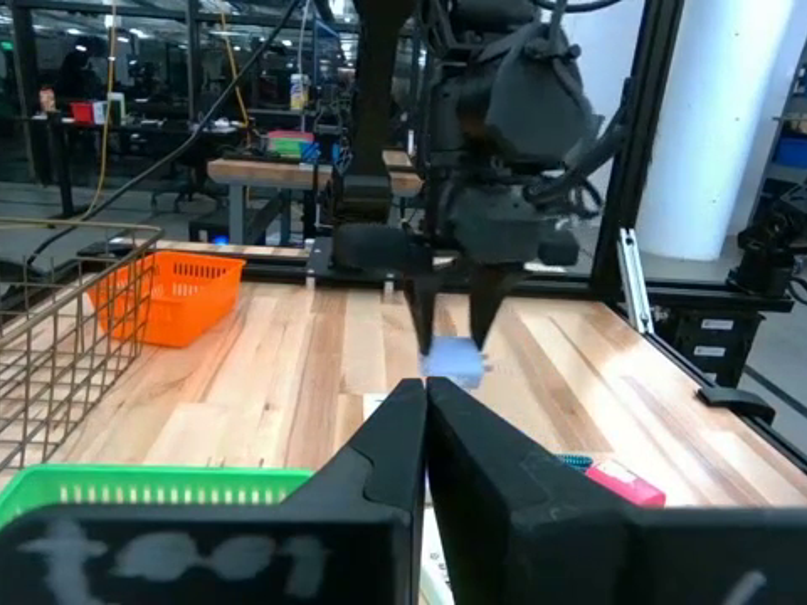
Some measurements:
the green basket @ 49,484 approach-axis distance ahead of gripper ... 5.2 inches
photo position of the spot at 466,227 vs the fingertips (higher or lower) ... higher
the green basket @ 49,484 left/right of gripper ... left
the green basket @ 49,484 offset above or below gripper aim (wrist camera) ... 4.9 inches down
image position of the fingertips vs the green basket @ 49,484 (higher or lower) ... higher
